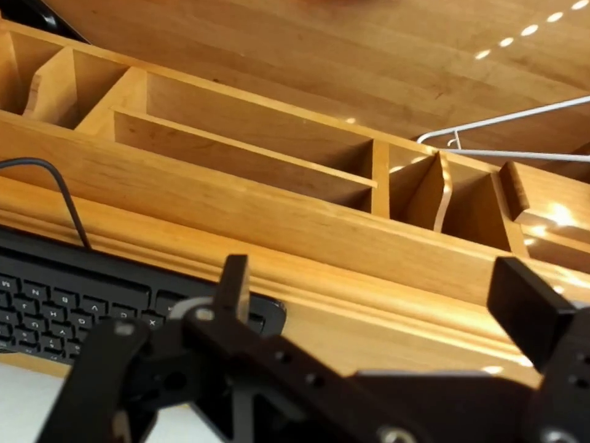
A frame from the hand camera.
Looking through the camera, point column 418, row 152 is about 51 centimetres away.
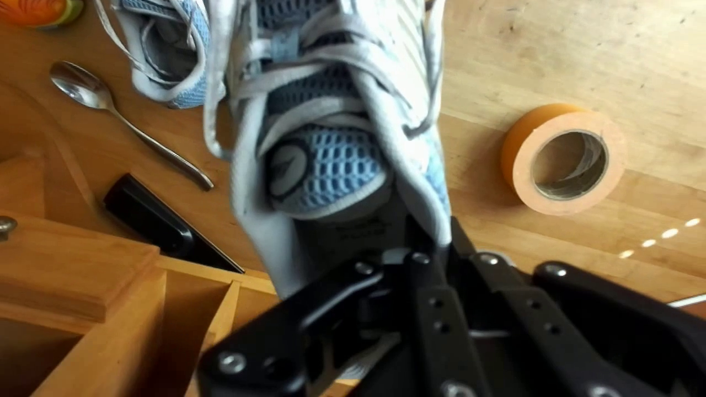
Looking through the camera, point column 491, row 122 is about 46 centimetres away.
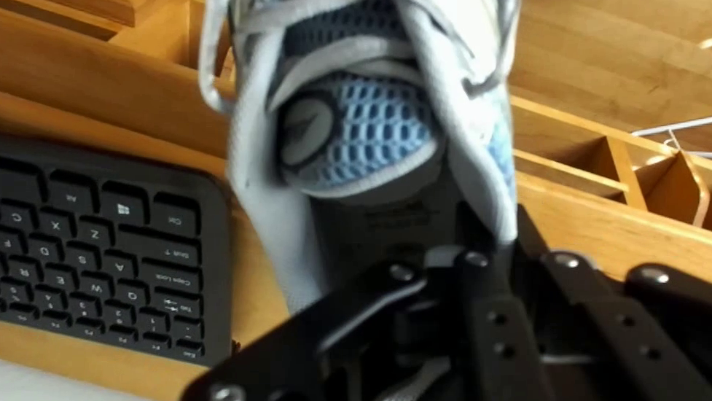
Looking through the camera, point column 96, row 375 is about 40 centimetres away.
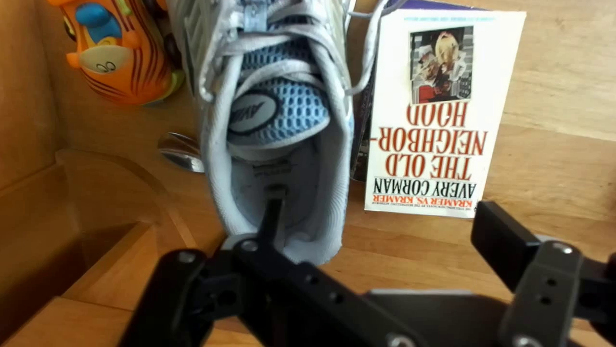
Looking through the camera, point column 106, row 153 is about 40 centimetres away.
